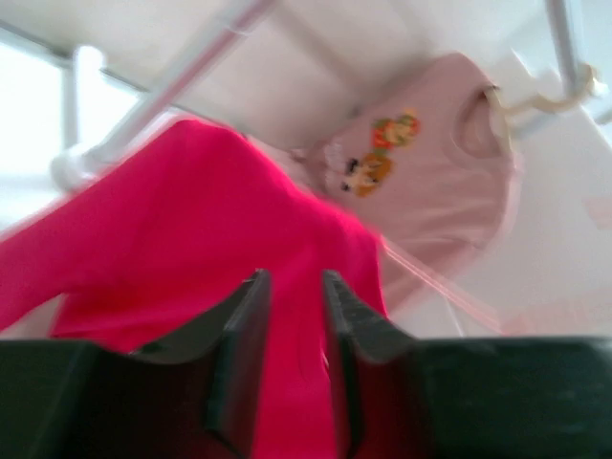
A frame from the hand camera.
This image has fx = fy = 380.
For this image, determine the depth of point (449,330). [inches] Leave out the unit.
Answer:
30.2
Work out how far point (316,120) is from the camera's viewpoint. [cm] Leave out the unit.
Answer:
77.9
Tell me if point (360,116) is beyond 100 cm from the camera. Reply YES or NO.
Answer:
NO
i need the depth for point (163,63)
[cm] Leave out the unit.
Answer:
54.8
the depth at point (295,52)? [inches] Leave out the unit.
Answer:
23.8
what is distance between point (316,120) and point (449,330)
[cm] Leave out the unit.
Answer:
51.3
